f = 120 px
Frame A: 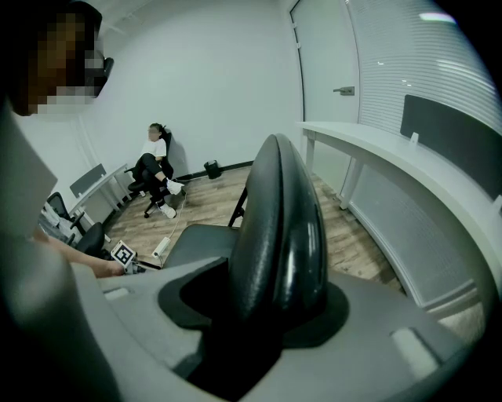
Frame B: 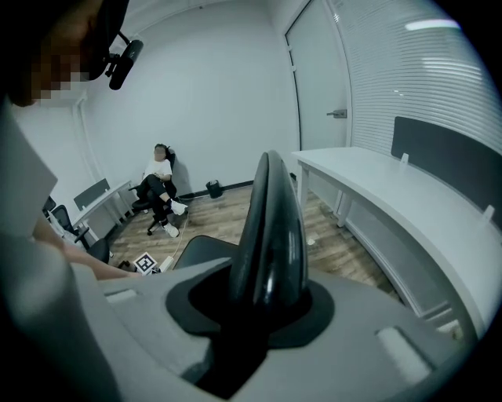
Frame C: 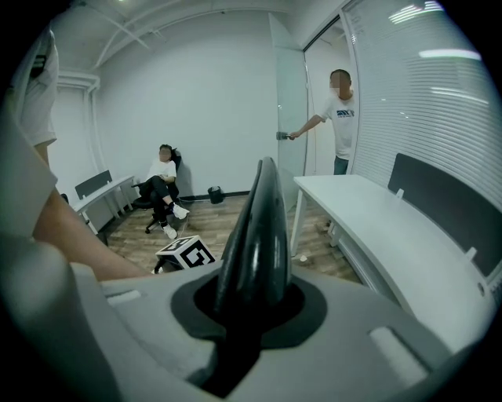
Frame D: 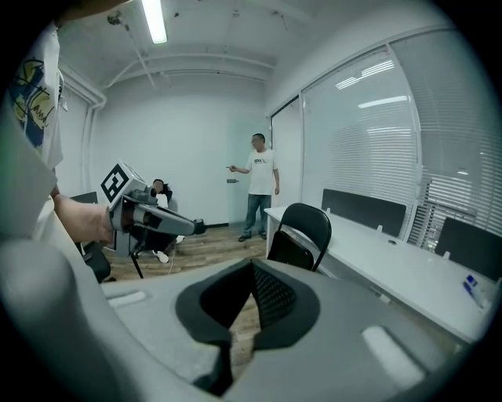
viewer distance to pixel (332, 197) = 3 ft
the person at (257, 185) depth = 6 ft
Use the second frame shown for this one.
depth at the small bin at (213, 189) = 6 ft
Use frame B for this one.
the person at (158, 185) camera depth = 4 ft
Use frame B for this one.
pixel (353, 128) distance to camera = 2 ft
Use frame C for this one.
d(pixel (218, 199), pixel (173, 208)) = 3 ft
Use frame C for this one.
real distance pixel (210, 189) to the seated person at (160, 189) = 3 ft
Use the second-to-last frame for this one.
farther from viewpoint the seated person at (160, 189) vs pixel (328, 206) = the seated person at (160, 189)
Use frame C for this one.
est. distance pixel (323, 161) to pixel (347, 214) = 4 ft
